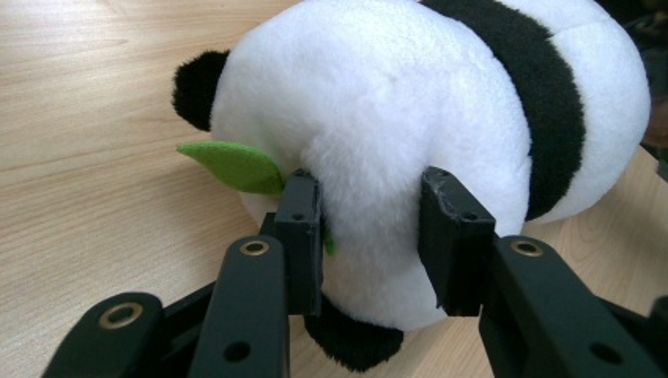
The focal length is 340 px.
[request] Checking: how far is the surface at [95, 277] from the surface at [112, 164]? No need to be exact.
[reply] 54 mm.
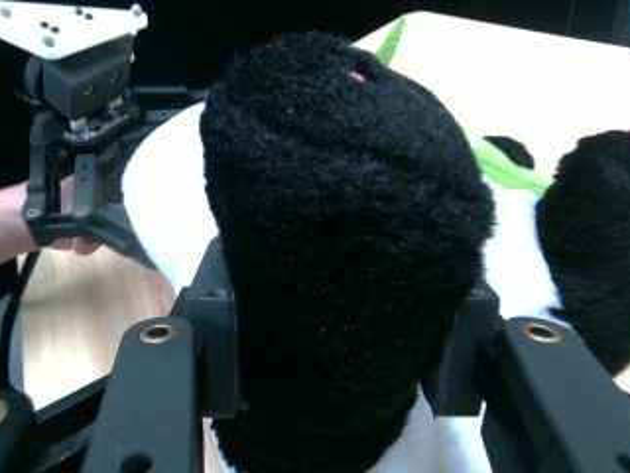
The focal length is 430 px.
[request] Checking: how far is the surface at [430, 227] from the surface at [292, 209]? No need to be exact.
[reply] 20 mm.
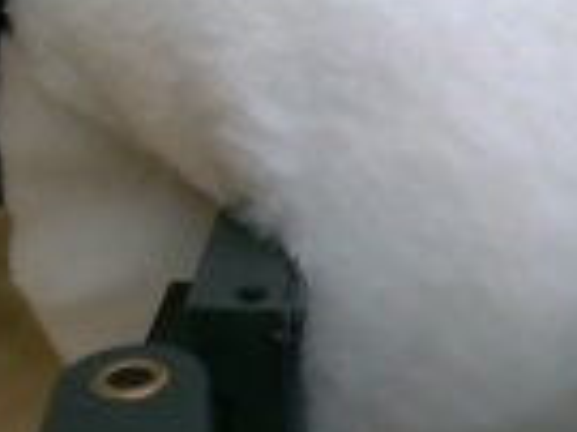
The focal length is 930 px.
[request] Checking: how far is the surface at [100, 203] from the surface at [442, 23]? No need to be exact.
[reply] 44 mm.
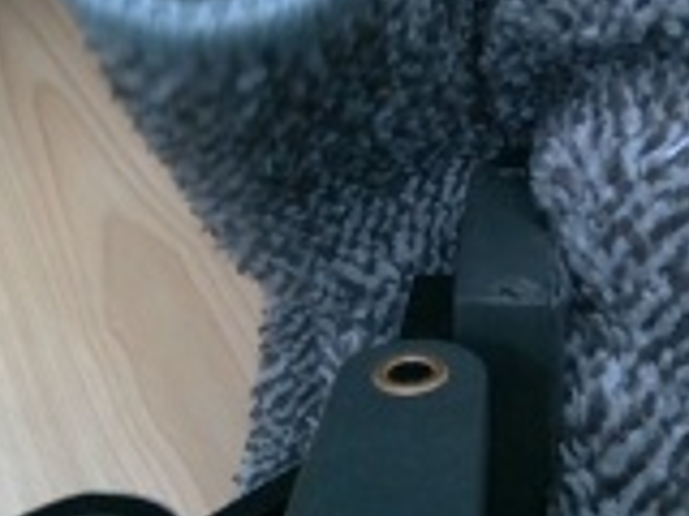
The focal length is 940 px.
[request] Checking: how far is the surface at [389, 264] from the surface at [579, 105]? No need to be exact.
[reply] 26 mm.
